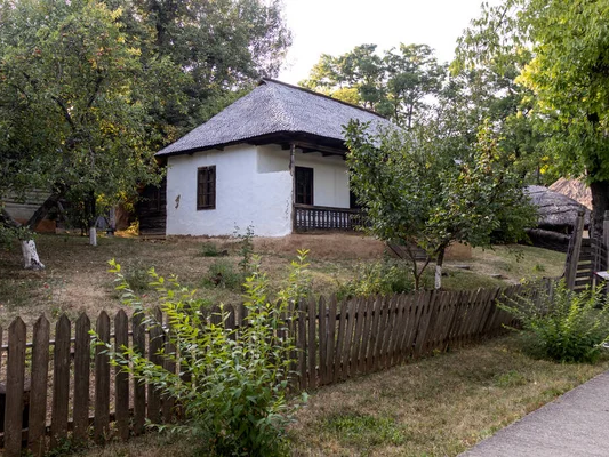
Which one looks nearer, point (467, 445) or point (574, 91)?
point (467, 445)

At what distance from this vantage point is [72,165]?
1160cm

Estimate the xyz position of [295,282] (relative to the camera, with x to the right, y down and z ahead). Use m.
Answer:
(-0.08, 0.46, 4.40)

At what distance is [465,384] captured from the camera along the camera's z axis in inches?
230

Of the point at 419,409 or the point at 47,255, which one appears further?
the point at 47,255

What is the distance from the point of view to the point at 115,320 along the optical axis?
13.3ft

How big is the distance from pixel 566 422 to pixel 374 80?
3992 centimetres

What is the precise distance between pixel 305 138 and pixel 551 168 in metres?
7.04

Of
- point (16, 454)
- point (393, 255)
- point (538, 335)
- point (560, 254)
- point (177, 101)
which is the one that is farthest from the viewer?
point (560, 254)

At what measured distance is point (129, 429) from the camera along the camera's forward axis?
4193 millimetres

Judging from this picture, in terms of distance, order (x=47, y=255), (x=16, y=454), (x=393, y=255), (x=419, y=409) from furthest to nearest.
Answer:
(x=393, y=255) > (x=47, y=255) > (x=419, y=409) > (x=16, y=454)

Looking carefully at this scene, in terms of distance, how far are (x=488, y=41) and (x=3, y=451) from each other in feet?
39.7

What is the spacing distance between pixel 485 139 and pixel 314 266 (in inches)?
247

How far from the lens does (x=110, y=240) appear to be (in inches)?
696

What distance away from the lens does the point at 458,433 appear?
425cm

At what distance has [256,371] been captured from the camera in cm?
364

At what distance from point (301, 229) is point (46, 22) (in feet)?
28.1

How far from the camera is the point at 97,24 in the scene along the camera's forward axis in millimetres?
11622

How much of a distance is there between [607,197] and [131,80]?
1239 centimetres

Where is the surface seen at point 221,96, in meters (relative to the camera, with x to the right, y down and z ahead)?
(-4.29, -6.80, 26.80)

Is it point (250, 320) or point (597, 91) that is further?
point (597, 91)

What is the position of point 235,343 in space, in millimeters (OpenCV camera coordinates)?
(-479, 803, 3636)

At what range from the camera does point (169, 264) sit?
1255cm
